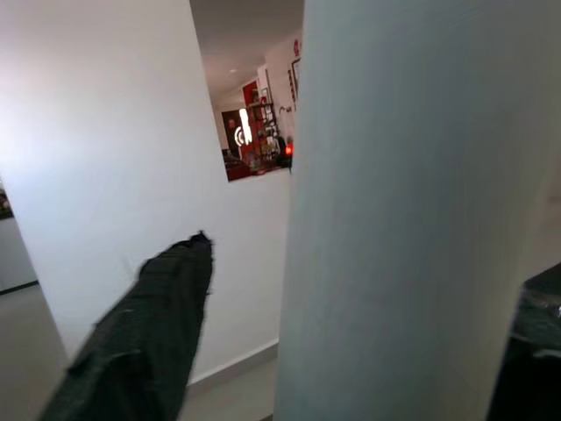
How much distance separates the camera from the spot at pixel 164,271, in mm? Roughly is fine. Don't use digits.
seventy-nine millimetres

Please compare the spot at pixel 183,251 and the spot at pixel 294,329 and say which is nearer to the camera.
the spot at pixel 294,329

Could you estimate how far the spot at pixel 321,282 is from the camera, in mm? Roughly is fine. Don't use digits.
sixty-two millimetres

